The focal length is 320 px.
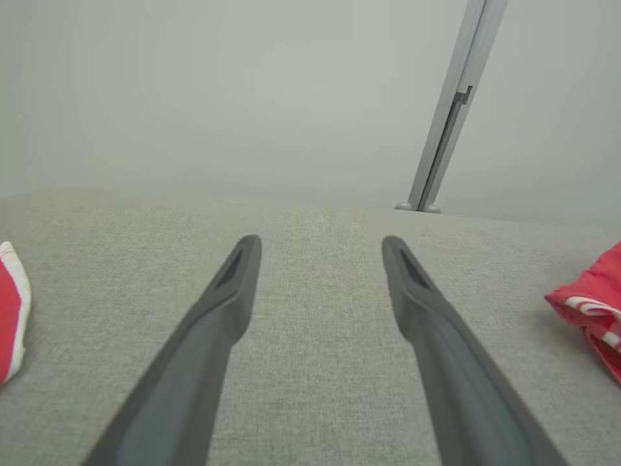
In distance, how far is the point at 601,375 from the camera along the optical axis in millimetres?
208

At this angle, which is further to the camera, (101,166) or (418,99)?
(101,166)

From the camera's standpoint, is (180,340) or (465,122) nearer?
(180,340)

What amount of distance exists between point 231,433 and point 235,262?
0.122m

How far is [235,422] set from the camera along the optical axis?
0.171 meters

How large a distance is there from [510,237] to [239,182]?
1.718 feet

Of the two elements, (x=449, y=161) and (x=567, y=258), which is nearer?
(x=567, y=258)

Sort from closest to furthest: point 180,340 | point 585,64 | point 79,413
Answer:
point 180,340 < point 79,413 < point 585,64

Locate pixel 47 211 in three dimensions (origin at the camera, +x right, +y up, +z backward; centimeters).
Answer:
(-27.2, 2.3, -33.8)

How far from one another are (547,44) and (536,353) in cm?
59.9

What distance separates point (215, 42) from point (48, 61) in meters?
0.311

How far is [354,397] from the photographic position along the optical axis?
0.612 feet

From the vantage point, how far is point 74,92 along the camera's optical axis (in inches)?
23.76

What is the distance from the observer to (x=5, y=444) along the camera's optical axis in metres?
0.155

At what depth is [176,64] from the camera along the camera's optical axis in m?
0.573

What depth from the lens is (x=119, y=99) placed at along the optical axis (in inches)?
24.04

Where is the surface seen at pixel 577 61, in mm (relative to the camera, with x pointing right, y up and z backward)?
(505, 325, -543)

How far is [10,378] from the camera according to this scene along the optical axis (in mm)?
181

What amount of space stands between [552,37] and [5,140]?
1.087m

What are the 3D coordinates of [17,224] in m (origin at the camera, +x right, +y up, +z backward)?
(-0.282, 0.008, -0.313)

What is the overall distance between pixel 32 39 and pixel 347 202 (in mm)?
655

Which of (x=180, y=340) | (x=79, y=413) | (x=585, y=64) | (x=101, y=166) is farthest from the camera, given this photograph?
(x=101, y=166)

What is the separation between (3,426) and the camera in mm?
161
